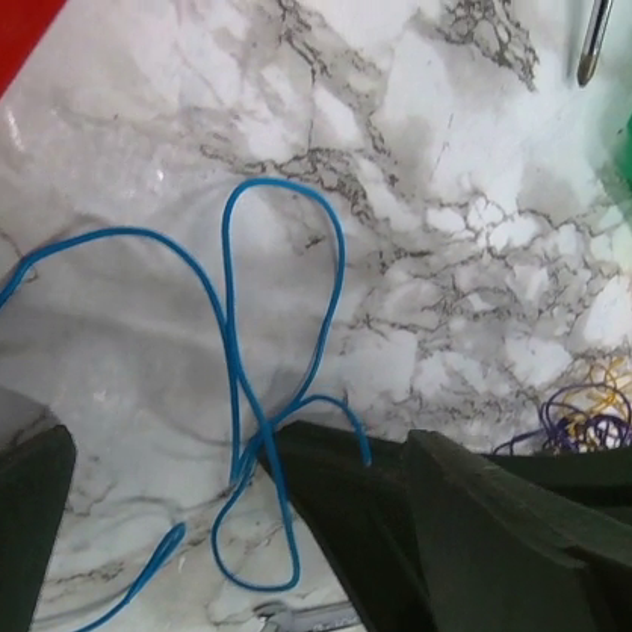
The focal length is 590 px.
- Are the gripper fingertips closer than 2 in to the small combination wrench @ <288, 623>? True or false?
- False.
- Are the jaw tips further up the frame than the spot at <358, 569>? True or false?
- True.
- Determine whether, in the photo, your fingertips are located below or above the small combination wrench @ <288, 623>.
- Above.
